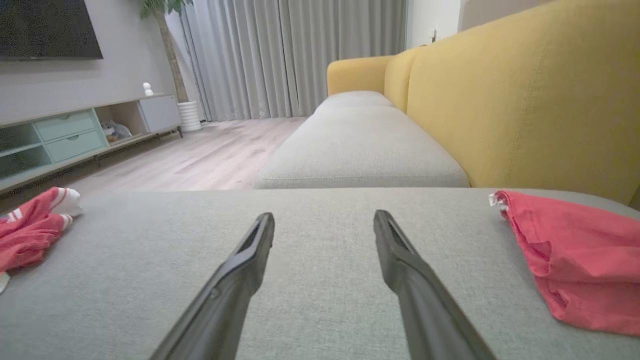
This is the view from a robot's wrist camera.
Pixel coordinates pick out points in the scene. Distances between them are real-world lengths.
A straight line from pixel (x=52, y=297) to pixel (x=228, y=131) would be 303 cm long.
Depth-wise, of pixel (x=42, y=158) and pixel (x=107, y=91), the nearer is pixel (x=42, y=158).
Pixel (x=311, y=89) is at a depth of 351 cm.
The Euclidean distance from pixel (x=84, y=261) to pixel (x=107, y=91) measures 294 cm.
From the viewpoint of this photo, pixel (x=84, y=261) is 30 cm away.
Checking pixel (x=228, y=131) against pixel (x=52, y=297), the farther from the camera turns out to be pixel (x=228, y=131).
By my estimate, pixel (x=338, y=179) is 61 cm from the camera.
